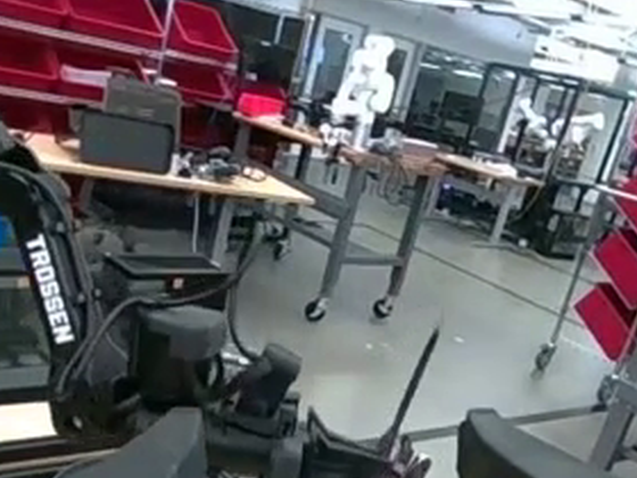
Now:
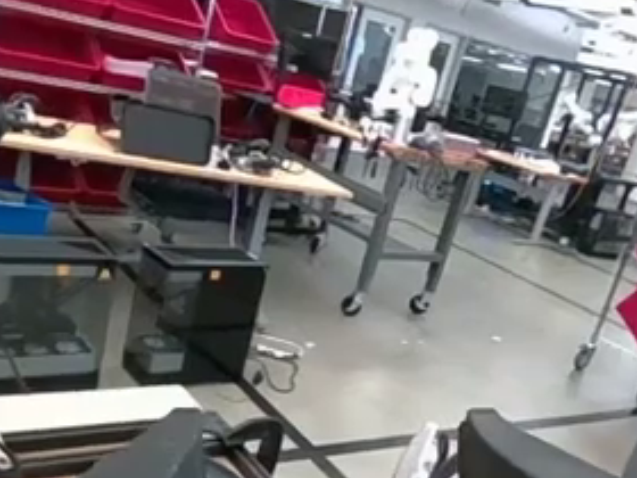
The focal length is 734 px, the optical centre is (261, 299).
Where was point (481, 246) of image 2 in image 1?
[442, 250]
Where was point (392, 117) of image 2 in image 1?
[351, 123]
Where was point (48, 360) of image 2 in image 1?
[9, 374]
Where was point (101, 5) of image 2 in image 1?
[57, 15]
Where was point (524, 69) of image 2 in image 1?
[480, 75]
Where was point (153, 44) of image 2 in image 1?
[111, 53]
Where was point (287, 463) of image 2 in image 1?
hidden
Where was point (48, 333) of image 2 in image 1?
[10, 346]
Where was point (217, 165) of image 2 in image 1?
[178, 173]
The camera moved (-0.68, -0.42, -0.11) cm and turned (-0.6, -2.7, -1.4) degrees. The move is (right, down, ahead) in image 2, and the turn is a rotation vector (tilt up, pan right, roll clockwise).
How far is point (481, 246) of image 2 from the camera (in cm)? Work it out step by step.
Match in image 1: (442, 250)
Lens distortion: small
Corrected for the turn = (442, 250) rotated by (0.6, 2.7, 1.4) degrees = (481, 247)
Disparity in y = 247 - 246 = 1 px, too small to triangulate
Estimated depth ≈ 632.6 cm
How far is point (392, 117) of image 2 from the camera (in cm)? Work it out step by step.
Match in image 1: (351, 123)
Lens distortion: small
Corrected for the turn = (351, 123) rotated by (0.6, 2.7, 1.4) degrees = (391, 116)
Disparity in x = 391 - 392 = -1 px, too small to triangulate
Estimated depth ≈ 389.6 cm
